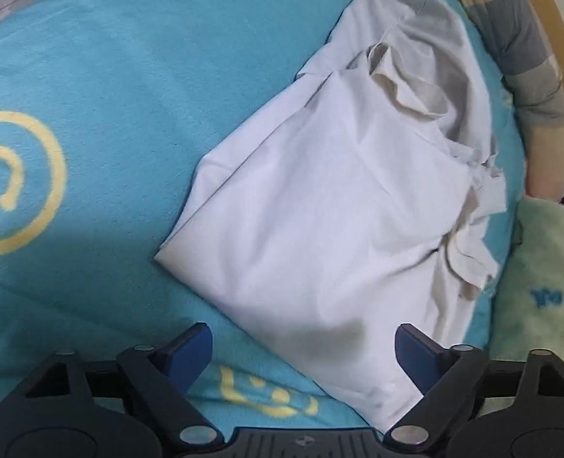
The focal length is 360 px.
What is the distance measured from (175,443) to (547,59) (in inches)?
34.10

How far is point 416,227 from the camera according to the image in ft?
0.720

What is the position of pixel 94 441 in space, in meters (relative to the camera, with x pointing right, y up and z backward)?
(-0.035, -0.039, -0.052)

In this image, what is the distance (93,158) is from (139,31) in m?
0.083

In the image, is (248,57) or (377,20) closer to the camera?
(248,57)

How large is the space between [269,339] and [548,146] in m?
0.749

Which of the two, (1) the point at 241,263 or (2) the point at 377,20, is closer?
(1) the point at 241,263

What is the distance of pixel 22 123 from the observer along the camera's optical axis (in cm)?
13.5

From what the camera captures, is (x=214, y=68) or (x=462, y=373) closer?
(x=462, y=373)

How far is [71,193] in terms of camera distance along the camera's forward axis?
15.0 cm

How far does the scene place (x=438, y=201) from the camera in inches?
8.90

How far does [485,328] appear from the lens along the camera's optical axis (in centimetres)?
47.0

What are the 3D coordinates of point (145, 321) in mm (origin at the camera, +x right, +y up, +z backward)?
(-68, -45, -167)

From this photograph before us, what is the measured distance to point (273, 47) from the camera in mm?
236

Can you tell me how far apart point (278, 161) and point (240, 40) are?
9.6 centimetres

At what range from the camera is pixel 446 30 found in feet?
0.903

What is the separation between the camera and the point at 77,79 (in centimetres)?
15.4
